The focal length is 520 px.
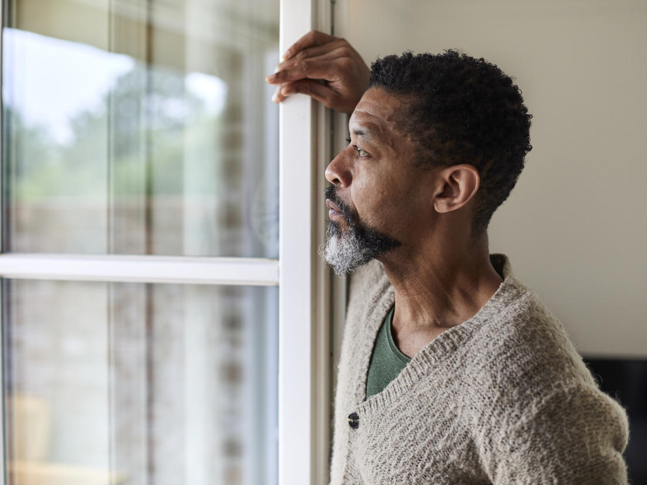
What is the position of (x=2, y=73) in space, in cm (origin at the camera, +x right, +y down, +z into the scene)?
(-77, -41, 125)

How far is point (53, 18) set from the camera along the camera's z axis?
124 centimetres

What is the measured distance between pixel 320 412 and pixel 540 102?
830 millimetres

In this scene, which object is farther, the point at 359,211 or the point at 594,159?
the point at 594,159

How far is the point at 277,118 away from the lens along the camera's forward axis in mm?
1111

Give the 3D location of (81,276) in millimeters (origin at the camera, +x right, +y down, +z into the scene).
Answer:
(-553, 78, 1186)

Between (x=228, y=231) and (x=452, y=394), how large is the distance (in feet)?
2.00

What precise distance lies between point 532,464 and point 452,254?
0.33 meters

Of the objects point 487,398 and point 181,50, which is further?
point 181,50

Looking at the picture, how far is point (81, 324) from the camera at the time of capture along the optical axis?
125cm

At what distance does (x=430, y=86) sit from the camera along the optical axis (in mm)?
797

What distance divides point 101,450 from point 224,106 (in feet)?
2.85

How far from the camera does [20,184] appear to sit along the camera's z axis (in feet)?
4.17

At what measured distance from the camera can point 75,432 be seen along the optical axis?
1.27 meters

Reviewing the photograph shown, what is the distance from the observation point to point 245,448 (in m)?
1.16

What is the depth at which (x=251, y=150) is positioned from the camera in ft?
3.73

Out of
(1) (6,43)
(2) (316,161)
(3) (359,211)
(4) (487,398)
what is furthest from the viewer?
(1) (6,43)

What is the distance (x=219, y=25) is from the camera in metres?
1.13

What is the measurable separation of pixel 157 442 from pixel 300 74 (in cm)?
88

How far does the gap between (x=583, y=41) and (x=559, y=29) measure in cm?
6

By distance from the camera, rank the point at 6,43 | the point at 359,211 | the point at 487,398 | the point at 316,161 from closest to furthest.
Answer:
1. the point at 487,398
2. the point at 359,211
3. the point at 316,161
4. the point at 6,43

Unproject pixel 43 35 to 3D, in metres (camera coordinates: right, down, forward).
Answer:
(-0.67, -0.50, 1.24)

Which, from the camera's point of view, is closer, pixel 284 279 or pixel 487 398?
pixel 487 398
